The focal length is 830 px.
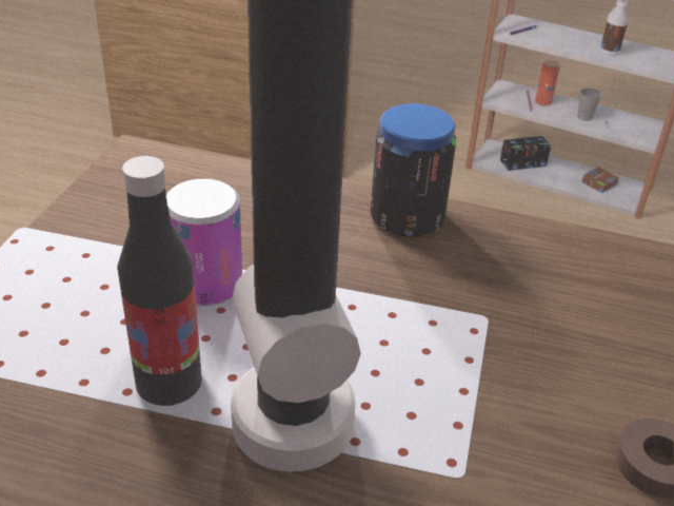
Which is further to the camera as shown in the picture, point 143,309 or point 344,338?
point 143,309

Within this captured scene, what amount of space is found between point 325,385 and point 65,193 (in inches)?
19.72

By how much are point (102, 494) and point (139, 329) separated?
5.28 inches

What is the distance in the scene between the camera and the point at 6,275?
0.876 meters

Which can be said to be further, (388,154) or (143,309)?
(388,154)

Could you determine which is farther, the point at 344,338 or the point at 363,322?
the point at 363,322

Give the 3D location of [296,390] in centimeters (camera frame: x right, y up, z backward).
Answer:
(-3.1, -10.6, -64.1)

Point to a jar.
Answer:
(412, 169)

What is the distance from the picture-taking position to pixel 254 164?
0.553 meters

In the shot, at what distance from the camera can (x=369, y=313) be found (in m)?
0.852

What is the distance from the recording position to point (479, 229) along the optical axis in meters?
0.976

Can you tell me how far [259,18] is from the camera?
48.3 cm

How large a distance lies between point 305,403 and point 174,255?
6.24 inches

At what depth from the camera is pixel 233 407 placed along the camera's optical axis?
0.704 metres

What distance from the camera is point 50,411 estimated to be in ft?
2.413

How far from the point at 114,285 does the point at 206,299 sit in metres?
0.105

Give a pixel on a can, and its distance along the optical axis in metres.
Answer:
(210, 235), 0.794 metres

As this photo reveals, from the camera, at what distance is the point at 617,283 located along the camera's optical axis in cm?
90.8

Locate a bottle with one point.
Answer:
(157,291)

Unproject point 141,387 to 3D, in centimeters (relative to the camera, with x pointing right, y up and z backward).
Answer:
(-17.2, -11.9, -74.0)
